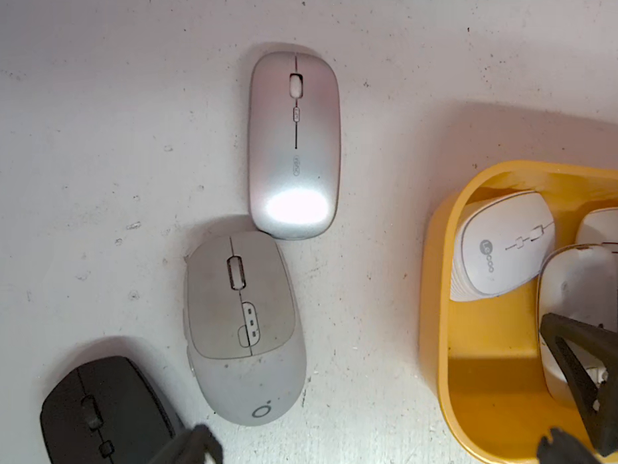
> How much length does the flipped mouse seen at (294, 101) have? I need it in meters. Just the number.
0.109
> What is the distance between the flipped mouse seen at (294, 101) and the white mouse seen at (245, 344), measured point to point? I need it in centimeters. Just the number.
13.6
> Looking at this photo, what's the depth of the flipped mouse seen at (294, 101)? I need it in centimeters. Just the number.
27.3
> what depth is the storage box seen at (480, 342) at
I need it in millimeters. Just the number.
318
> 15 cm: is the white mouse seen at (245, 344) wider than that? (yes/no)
No
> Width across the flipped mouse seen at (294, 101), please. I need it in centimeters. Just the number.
5.6
